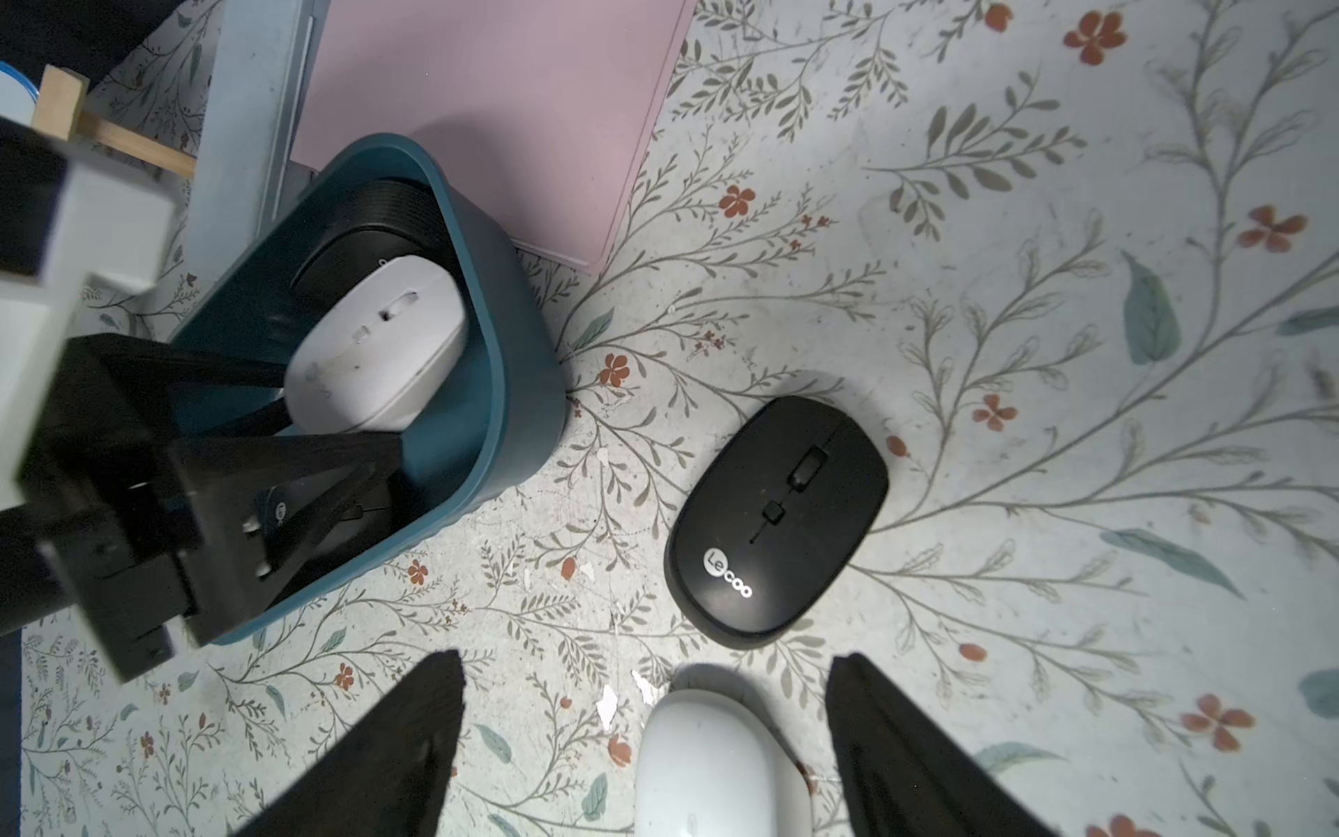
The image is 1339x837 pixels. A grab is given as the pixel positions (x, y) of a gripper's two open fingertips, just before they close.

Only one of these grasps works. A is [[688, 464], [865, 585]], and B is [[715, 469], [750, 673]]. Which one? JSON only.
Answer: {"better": "A", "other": "finger_hits_object"}

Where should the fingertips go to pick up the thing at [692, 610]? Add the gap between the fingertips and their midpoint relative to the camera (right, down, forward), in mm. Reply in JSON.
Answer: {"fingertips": [[691, 457], [861, 596]], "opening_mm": 81, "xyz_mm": [49, 42, 189]}

